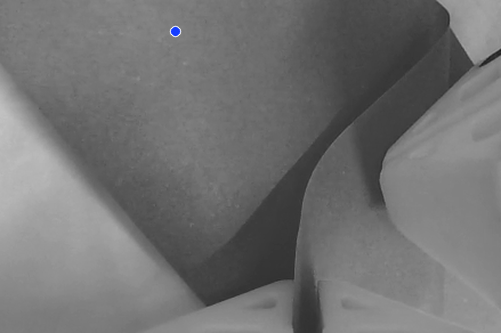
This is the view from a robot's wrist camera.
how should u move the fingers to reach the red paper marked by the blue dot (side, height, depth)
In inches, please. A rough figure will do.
Relative to the jaws and in their own frame, the red paper marked by the blue dot is 1 inch to the left, 2 inches up and 1 inch forward.
